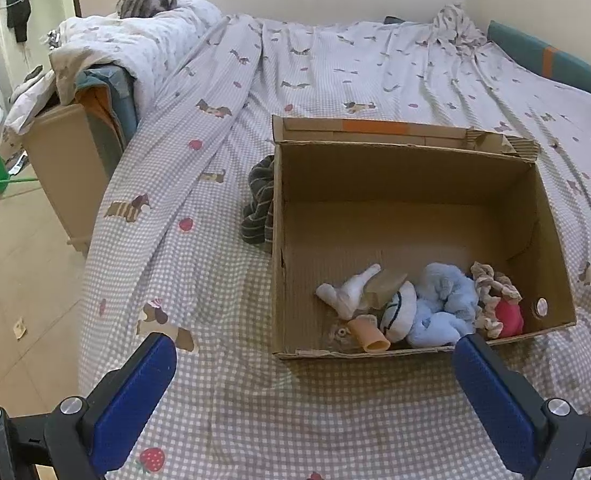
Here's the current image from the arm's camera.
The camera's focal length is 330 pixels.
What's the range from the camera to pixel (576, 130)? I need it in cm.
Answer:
68.7 cm
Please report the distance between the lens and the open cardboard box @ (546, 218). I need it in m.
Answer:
0.274 m
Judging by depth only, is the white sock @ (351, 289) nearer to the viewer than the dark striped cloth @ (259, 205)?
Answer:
Yes
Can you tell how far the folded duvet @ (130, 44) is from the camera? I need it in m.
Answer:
0.490 m
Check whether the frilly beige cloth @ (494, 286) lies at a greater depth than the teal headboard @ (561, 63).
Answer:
No
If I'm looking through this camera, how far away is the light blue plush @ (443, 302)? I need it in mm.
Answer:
307 mm
